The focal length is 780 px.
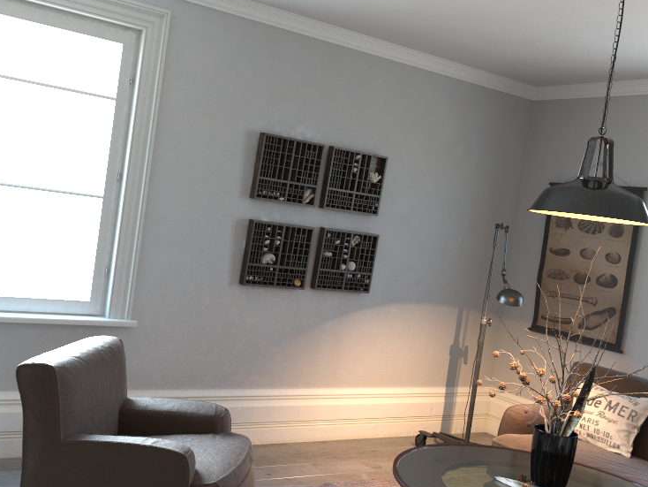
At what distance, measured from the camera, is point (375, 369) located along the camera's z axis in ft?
18.5

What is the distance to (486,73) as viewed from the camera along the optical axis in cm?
587

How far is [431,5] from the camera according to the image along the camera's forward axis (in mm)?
4310

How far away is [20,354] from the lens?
164 inches

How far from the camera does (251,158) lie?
15.9 feet

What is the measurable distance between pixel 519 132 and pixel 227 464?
13.1 feet

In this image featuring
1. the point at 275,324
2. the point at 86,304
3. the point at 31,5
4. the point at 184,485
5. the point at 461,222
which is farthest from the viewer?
the point at 461,222

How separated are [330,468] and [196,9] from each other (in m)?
2.87

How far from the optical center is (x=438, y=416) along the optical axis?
601 centimetres

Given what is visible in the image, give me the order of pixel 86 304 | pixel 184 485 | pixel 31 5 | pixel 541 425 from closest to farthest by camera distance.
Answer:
pixel 184 485
pixel 541 425
pixel 31 5
pixel 86 304

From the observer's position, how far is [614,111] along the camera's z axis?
5.72 m

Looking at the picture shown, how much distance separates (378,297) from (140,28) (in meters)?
2.46

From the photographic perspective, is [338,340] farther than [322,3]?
Yes

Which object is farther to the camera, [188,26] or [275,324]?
[275,324]

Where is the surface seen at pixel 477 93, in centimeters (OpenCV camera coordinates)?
(114, -112, 593)

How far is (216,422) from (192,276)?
1269mm

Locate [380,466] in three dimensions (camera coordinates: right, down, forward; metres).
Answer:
(0.36, 1.41, 5.02)

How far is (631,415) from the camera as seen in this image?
4.55m

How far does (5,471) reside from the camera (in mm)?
3938

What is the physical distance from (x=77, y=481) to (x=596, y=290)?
12.9 feet

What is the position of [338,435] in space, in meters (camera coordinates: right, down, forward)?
(0.10, 1.33, 5.46)

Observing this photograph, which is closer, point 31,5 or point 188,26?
point 31,5

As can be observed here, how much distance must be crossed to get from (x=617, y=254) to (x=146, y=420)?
350cm
